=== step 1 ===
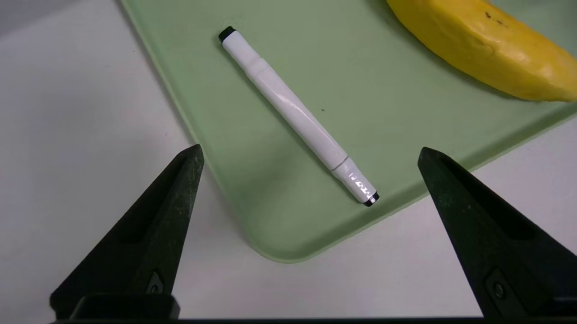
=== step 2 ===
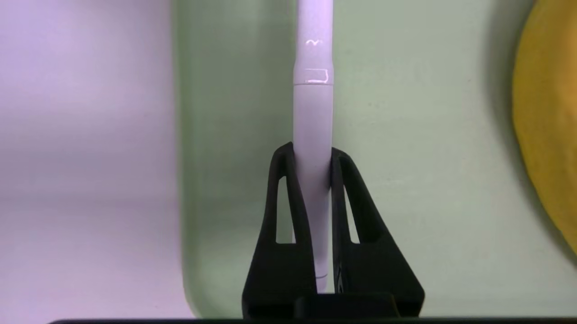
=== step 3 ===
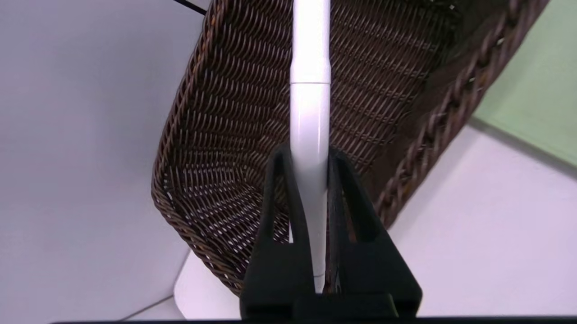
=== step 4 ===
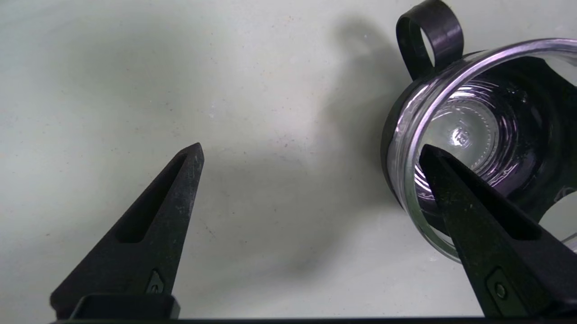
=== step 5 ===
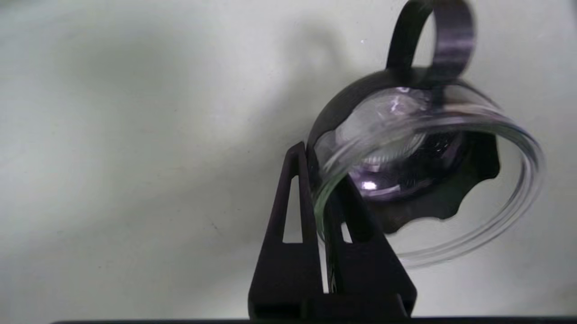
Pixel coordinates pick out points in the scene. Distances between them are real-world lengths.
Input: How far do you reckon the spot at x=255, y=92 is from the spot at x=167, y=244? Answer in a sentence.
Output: The real-world distance between the spot at x=255, y=92 and the spot at x=167, y=244 is approximately 0.094 m.
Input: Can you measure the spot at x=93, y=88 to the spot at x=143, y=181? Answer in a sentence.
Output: The segment joining the spot at x=93, y=88 and the spot at x=143, y=181 has a length of 0.054 m.
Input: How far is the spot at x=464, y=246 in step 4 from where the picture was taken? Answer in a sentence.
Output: The spot at x=464, y=246 in step 4 is at a depth of 0.093 m.
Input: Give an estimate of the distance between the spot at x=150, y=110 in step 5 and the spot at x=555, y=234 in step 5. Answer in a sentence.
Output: Going straight from the spot at x=150, y=110 in step 5 to the spot at x=555, y=234 in step 5 covers 0.229 m.
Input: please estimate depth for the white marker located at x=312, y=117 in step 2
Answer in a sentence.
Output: Relative to the camera, the white marker located at x=312, y=117 in step 2 sits at a depth of 0.143 m.
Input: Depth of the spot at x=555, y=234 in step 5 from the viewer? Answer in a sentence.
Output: The spot at x=555, y=234 in step 5 has a depth from the camera of 0.159 m.
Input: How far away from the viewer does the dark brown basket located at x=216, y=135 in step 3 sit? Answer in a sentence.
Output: Along the camera's viewing axis, the dark brown basket located at x=216, y=135 in step 3 is 0.292 m out.
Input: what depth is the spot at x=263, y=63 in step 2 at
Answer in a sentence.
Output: The estimated depth of the spot at x=263, y=63 in step 2 from the camera is 0.147 m.
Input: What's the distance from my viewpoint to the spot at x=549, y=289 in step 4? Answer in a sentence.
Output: The distance between the lens and the spot at x=549, y=289 in step 4 is 0.062 m.
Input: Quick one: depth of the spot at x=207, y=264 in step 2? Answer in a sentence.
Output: The range from the camera to the spot at x=207, y=264 in step 2 is 0.161 m.
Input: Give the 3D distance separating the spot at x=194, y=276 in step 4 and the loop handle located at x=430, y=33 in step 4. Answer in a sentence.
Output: Going straight from the spot at x=194, y=276 in step 4 to the loop handle located at x=430, y=33 in step 4 covers 0.149 m.
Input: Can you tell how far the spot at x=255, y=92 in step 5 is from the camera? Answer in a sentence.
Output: The range from the camera to the spot at x=255, y=92 in step 5 is 0.150 m.
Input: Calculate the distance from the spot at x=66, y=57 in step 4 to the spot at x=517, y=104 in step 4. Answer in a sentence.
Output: The actual distance between the spot at x=66, y=57 in step 4 and the spot at x=517, y=104 in step 4 is close to 0.207 m.
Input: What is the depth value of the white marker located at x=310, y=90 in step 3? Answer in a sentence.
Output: The white marker located at x=310, y=90 in step 3 appears at a camera distance of 0.146 m.
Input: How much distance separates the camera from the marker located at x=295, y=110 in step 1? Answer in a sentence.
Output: From the lens, the marker located at x=295, y=110 in step 1 is about 0.195 m away.
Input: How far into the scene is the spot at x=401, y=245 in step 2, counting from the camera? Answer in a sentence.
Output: The spot at x=401, y=245 in step 2 sits 0.160 m from the camera.
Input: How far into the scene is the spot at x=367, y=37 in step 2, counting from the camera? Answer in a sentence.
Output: The camera is separated from the spot at x=367, y=37 in step 2 by 0.145 m.
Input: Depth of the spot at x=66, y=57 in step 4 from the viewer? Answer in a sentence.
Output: The estimated depth of the spot at x=66, y=57 in step 4 from the camera is 0.139 m.
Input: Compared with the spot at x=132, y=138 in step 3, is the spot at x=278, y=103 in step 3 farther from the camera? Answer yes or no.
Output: yes
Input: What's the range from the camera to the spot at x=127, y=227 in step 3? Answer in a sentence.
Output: The depth of the spot at x=127, y=227 in step 3 is 0.318 m.
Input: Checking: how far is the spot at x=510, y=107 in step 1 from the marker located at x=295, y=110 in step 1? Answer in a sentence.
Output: Between the spot at x=510, y=107 in step 1 and the marker located at x=295, y=110 in step 1, the distance is 0.165 m.
